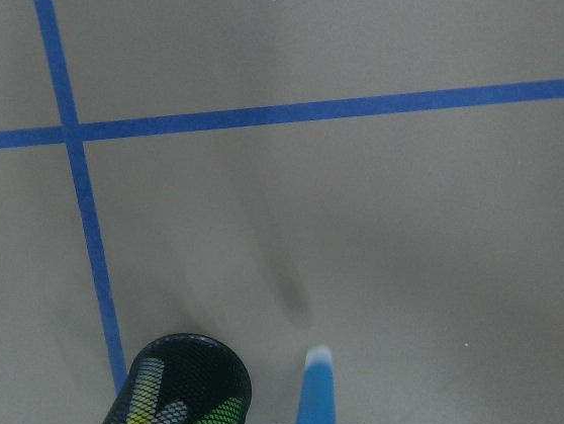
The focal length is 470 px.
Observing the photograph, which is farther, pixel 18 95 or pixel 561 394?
pixel 561 394

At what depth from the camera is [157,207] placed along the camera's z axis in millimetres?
278

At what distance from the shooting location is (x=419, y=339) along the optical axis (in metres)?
0.298

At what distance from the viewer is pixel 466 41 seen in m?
0.247

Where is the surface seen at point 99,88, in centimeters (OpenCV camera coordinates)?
(-10.3, -7.0, 26.0)

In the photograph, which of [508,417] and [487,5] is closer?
[487,5]

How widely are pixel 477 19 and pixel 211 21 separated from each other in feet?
0.462

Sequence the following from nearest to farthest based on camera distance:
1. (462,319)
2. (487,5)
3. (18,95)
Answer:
(487,5) → (18,95) → (462,319)

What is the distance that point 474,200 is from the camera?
272 mm

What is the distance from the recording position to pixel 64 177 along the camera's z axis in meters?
0.275

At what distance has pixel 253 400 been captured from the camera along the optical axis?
314mm

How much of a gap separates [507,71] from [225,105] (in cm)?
15.4

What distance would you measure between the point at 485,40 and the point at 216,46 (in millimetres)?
144

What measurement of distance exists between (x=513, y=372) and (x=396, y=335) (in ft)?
0.263

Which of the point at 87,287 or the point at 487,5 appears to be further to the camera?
the point at 87,287

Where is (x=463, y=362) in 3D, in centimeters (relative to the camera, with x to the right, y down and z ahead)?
(11.6, 9.6, 30.1)

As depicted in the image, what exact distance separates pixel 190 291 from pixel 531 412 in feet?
0.773

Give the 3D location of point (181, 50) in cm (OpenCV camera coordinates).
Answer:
(-5.5, -8.9, 25.3)

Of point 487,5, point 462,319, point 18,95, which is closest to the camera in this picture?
point 487,5

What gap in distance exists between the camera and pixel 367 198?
10.75 inches

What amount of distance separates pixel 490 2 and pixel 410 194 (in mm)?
109

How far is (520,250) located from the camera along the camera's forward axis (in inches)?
10.99

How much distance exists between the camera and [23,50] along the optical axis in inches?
10.05
